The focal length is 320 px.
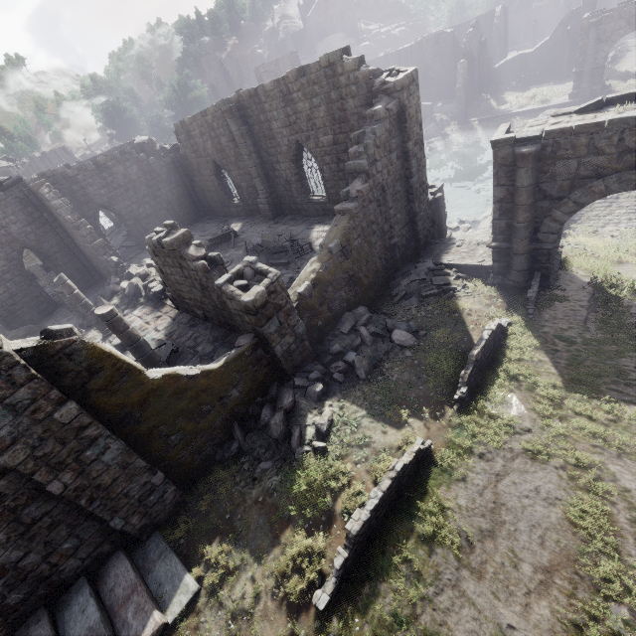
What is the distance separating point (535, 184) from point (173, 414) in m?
13.0

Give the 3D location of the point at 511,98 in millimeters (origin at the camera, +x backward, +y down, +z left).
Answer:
(-36125, -24892, -21957)

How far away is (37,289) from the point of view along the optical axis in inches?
812

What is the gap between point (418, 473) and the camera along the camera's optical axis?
759cm

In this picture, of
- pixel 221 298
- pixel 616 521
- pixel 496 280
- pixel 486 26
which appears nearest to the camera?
pixel 616 521

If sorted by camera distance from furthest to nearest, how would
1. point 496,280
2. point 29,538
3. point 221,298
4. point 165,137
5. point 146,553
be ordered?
point 165,137, point 496,280, point 221,298, point 146,553, point 29,538

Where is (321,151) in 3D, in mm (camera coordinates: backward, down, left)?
(-16047, -8400, -176)

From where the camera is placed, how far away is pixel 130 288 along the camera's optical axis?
17172mm

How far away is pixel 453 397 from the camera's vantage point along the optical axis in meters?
8.90

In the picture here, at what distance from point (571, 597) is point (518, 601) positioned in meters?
0.83

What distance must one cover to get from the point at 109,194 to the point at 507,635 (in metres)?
28.4

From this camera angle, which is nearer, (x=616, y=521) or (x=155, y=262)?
(x=616, y=521)

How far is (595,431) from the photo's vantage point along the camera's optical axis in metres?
7.16

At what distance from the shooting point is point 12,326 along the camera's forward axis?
66.1ft

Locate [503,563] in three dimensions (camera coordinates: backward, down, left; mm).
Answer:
(-5738, 4438, -3344)

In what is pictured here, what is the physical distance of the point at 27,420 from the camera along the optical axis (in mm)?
5734

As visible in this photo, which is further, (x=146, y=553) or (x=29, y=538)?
(x=146, y=553)

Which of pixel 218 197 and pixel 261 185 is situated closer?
pixel 261 185

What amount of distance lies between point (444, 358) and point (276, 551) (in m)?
6.85

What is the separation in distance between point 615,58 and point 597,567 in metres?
53.9

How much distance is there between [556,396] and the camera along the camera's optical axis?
26.3 ft

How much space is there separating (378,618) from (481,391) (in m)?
5.91

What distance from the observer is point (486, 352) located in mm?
9430
